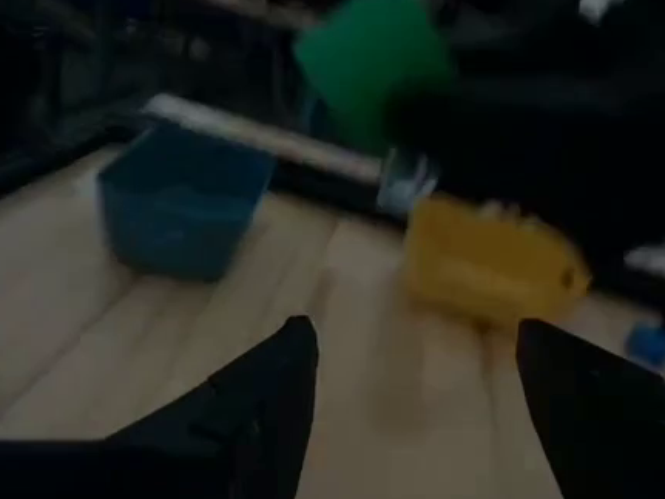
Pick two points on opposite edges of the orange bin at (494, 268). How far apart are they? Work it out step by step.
Physical span ~ 15.3 cm
Opposite edges: (405, 243), (585, 292)
Span in pixels = sqrt((585 - 405)**2 + (292 - 243)**2) = 187 px
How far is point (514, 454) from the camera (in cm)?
30.2
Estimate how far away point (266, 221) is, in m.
0.457
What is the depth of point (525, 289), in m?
0.453
